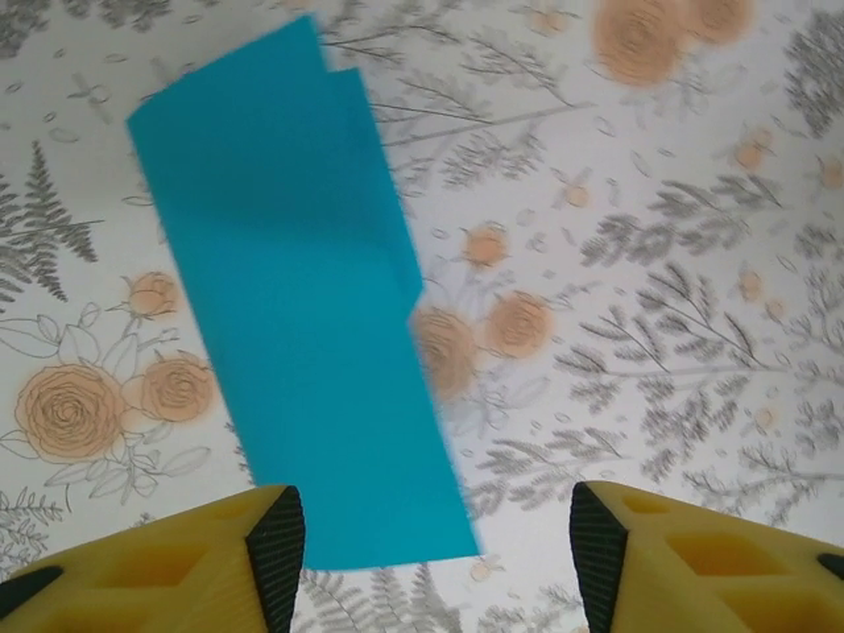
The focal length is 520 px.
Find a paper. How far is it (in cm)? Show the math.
Location: (265, 168)
Opposite edges: (209, 350), (419, 275)
Span in the image = sqrt((419 - 209)^2 + (350 - 275)^2) = 223 px
Real span ≈ 9.2 cm
Distance from the camera = focal length * real span / span in the image = 520 * 9.2 / 223 = 21.5 cm
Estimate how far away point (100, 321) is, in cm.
20.4
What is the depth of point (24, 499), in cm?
20.5
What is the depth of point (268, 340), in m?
0.207
